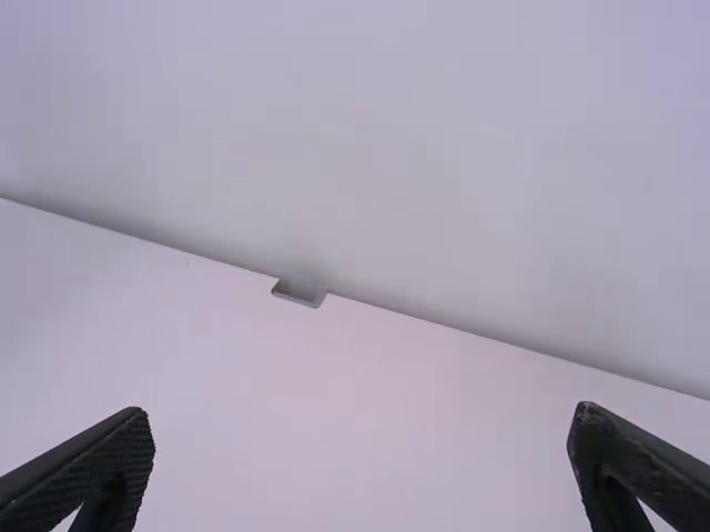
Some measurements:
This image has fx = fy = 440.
- Estimate, in the real 3D scene, the distance from the spot at column 200, row 481 to the spot at column 273, row 37. (Unit: cm) Tell me briefly.
- approx 40.0 centimetres
- which is nearer, the spot at column 281, row 93 or the spot at column 557, row 41
Tell me briefly.
- The spot at column 557, row 41 is closer.
- Guess how far the spot at column 200, row 481 is from the lens. (Unit: cm) Tell me briefly.
- Depth: 35.7 centimetres.
- quick q: the spot at column 499, row 152 farther from cam than the spot at column 462, row 331? (yes/no)
- no
- Which has the larger distance to the camera, the spot at column 273, row 37 or the spot at column 286, row 286? Tell me briefly.
- The spot at column 286, row 286, it's more distant.
- Estimate the true distance between the spot at column 462, row 331 and the spot at column 557, row 41. (Unit: cm) Tell me briefly.
- It comes to 30.7 centimetres.
